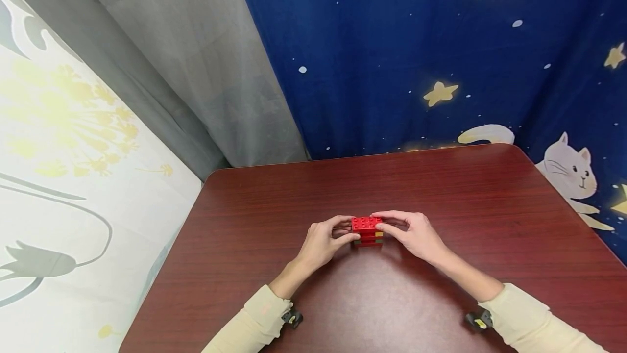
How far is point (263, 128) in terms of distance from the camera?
0.676 m

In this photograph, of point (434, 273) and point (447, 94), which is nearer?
point (434, 273)

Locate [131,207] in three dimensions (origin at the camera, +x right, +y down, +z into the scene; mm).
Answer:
(-467, 86, 574)

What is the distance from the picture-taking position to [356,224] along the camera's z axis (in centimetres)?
48.1

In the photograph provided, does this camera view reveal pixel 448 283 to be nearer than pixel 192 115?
Yes

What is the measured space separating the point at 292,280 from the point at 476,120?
64.8 cm

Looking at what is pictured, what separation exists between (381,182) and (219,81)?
52.1cm

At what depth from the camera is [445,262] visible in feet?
1.274

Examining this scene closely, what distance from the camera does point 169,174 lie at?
663mm

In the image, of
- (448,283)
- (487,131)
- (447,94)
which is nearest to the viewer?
(448,283)

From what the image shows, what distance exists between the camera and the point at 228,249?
58.9cm

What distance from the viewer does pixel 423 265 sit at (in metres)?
0.493

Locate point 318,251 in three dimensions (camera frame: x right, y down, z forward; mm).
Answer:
(-2, 160, 442)

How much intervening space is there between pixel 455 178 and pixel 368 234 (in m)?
0.329

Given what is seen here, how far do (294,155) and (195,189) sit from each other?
13.77 inches

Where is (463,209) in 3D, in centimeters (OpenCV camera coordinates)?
(35.5, 9.2, 56.9)

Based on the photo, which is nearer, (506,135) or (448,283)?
(448,283)

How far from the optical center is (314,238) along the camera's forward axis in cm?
45.4

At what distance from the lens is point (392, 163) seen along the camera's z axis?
2.336 ft

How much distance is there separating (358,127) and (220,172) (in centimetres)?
51.5

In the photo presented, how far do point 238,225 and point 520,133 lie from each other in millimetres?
833

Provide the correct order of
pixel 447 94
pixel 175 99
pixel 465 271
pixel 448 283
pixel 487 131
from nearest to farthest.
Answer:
pixel 465 271, pixel 448 283, pixel 447 94, pixel 487 131, pixel 175 99

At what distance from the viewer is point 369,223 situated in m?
0.479
